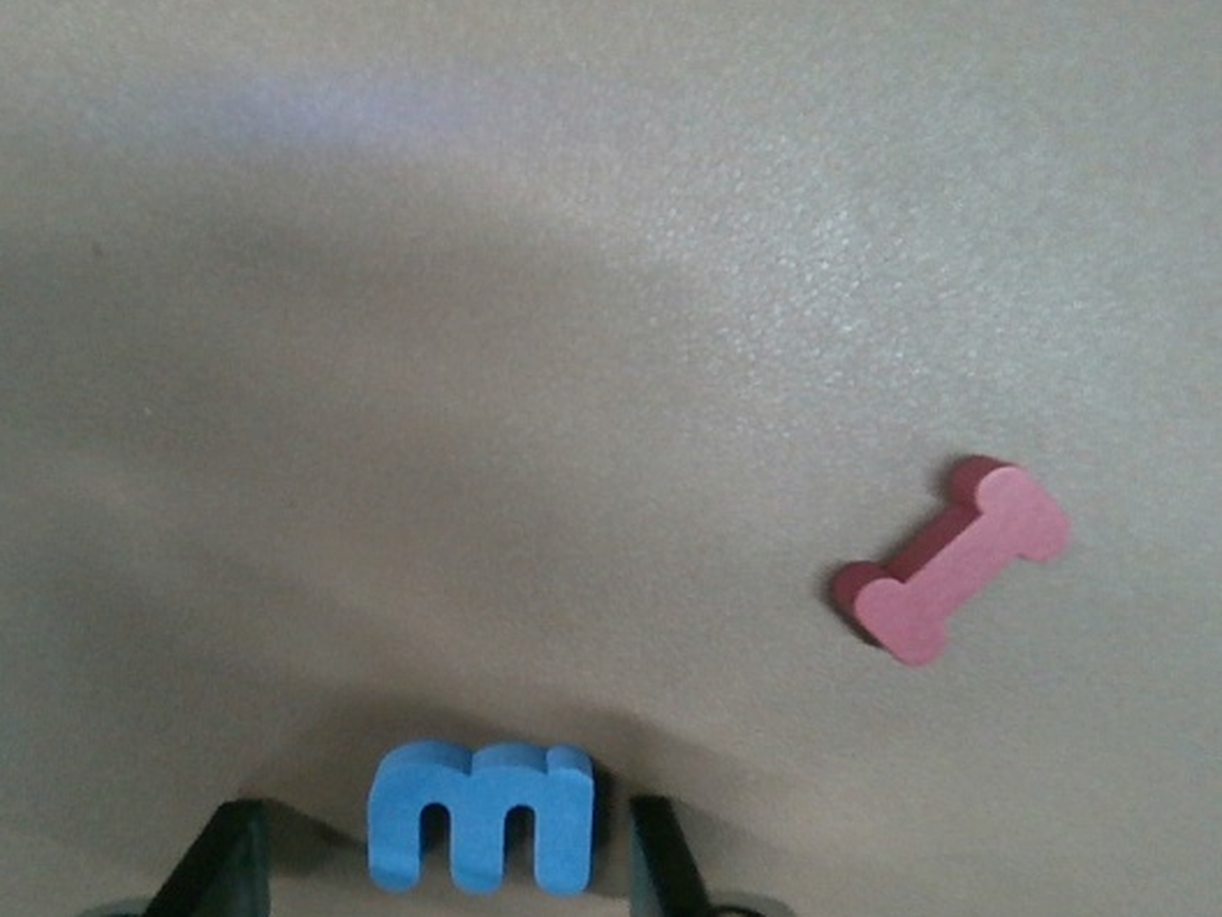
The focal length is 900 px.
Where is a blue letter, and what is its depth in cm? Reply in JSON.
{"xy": [480, 816], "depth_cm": 14.2}
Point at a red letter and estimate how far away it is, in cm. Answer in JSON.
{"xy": [947, 561], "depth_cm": 13.1}
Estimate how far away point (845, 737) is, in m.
0.146
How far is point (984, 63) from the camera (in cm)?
12.1
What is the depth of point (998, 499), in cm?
12.8
